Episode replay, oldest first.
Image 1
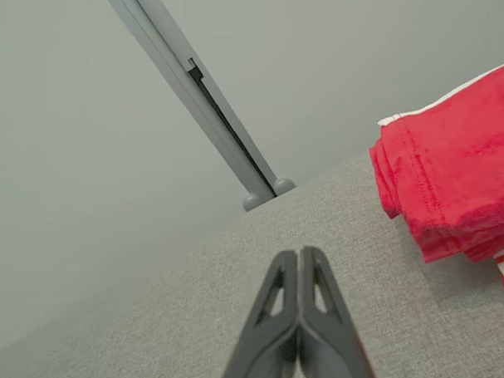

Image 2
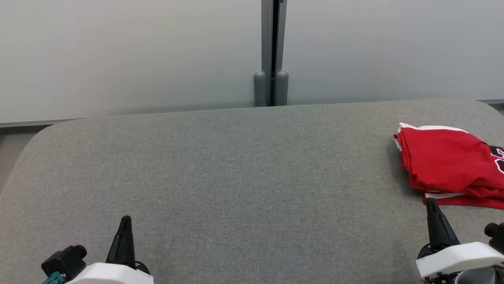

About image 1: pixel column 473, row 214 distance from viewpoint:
0.172 metres
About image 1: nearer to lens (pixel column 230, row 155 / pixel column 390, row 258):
pixel column 390, row 258
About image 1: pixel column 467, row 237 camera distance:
0.178 metres
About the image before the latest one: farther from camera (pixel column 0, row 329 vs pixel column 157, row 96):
pixel column 0, row 329
